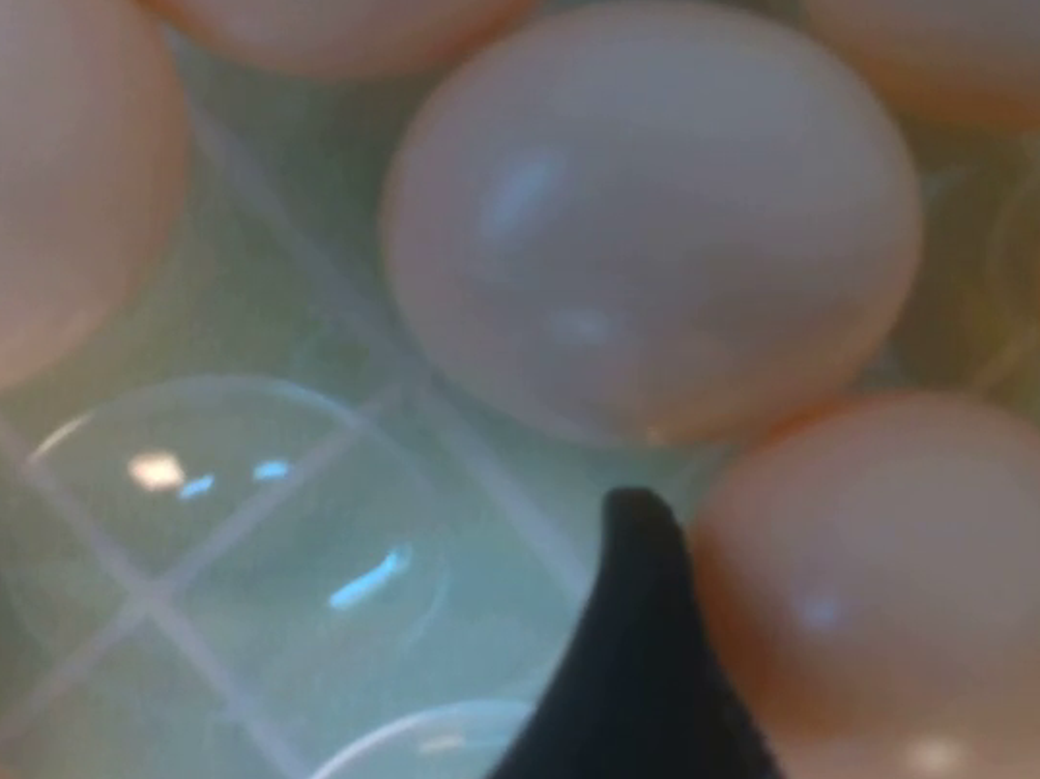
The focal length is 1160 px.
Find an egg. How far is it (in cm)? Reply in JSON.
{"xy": [650, 234], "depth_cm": 10.8}
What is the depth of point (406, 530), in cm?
14.0
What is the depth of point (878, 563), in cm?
10.6
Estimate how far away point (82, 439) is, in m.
0.136
